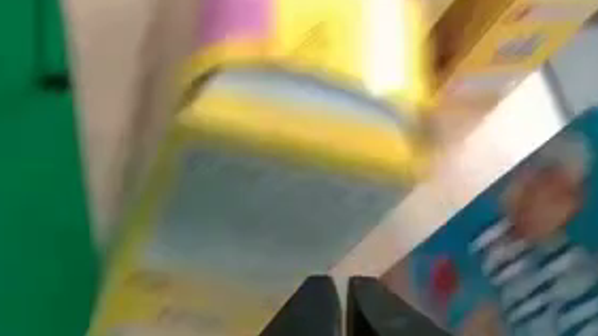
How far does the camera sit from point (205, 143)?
approx. 10.2 centimeters
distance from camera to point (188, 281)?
approx. 15.1 centimeters
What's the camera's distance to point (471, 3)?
approx. 23.5 centimeters
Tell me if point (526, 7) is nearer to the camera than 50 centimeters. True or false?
true
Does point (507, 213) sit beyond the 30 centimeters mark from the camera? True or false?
false
